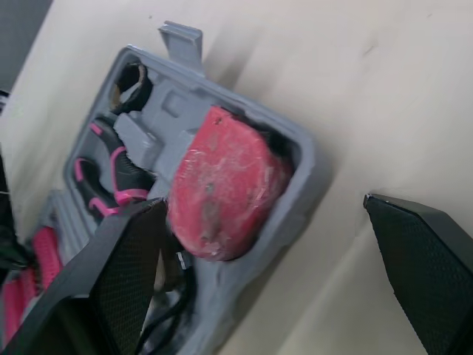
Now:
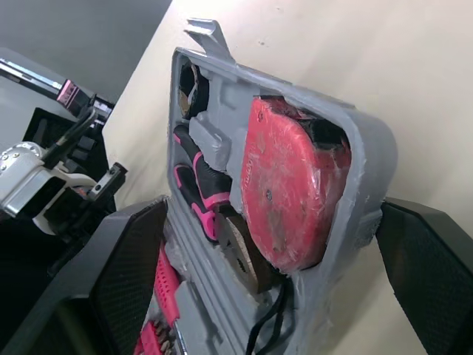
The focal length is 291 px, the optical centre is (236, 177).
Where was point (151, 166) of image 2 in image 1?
[49, 165]
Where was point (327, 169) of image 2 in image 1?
moved
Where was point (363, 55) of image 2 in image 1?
[235, 26]
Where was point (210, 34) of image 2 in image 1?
moved
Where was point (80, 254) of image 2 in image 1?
on the gripper
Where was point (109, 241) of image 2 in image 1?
on the gripper
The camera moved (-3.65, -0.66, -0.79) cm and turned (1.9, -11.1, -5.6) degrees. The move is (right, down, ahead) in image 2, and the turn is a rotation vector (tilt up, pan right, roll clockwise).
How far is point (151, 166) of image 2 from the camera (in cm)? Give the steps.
In image 1: (49, 165)
Lens distortion: small
Corrected for the turn = (49, 165) rotated by (-1.9, 11.1, 5.6) degrees = (122, 161)
Disparity in x = 122 - 151 = -29 px
Pixels from centre = 122 - 236 = -114 px
Depth = (focal length * move right - pixels from centre * move ahead) / disparity = (291 * (-3.65) - (-114) * (-0.79)) / (-29) = (-1062.15 - 90.06) / (-29) = -1152.21 / (-29) = 39.7 cm
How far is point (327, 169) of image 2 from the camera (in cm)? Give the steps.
In image 1: it moved, so can't triangulate
Estimated depth: about 8.5 cm
